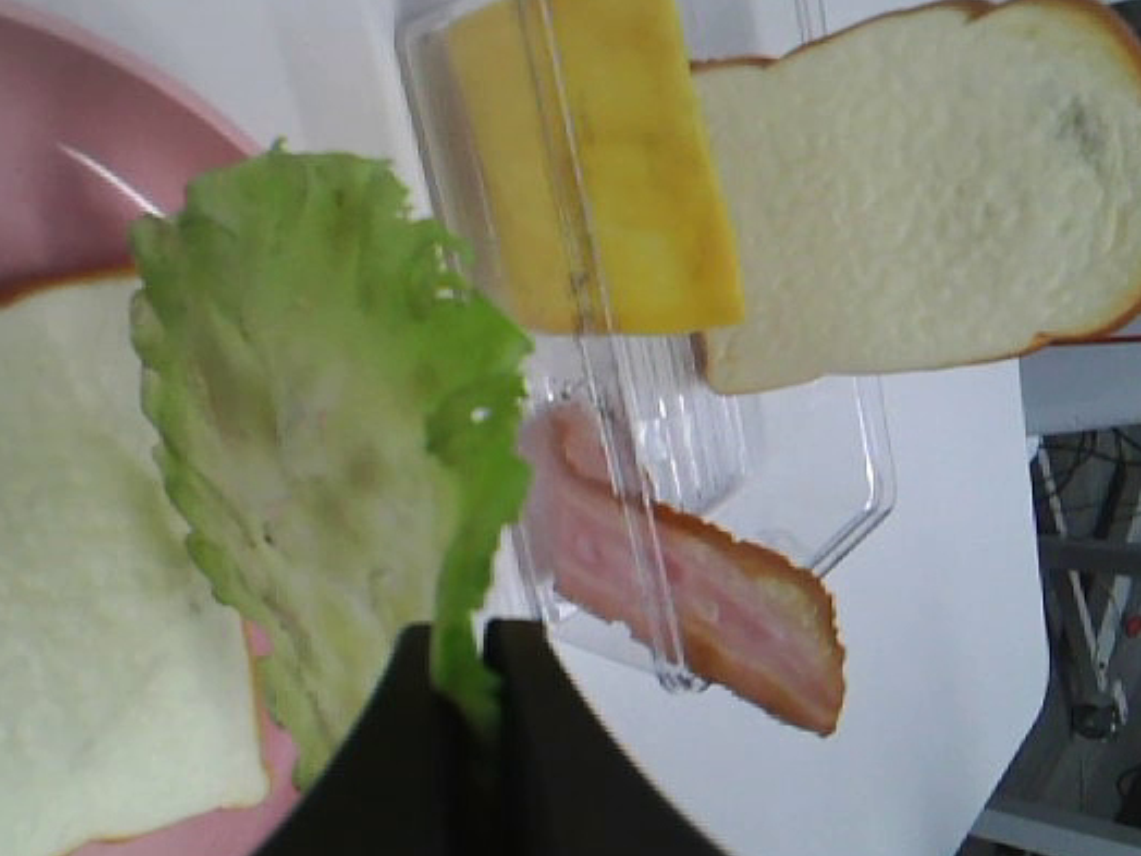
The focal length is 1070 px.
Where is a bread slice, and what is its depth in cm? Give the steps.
Location: (941, 175)
Edge pixels: (906, 11), (951, 365)
Size in pixels = √((951 − 906)² + (365 − 11)²) = 357 px
True size ≈ 9.9 cm
Depth = focal length × true size / size in pixels = 1070 × 9.9 / 357 = 29.7 cm
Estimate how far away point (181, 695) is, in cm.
19.7
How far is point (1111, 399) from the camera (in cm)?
164.4
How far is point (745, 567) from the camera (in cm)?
24.3
